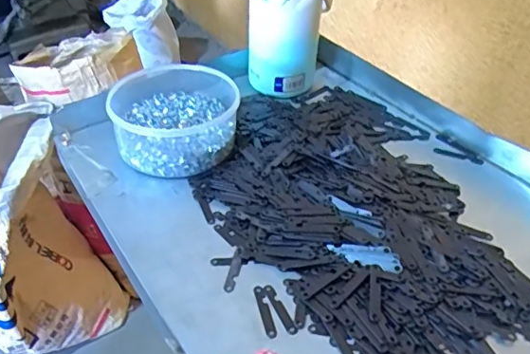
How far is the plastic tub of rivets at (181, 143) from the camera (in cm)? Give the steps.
Edges: (105, 106), (239, 106)
True span: about 16.1 cm
Span in pixels = 239 - 105 = 134 px
Focal length: about 530 px
Depth = focal length * true span / span in pixels = 530 * 16.1 / 134 = 63.7 cm
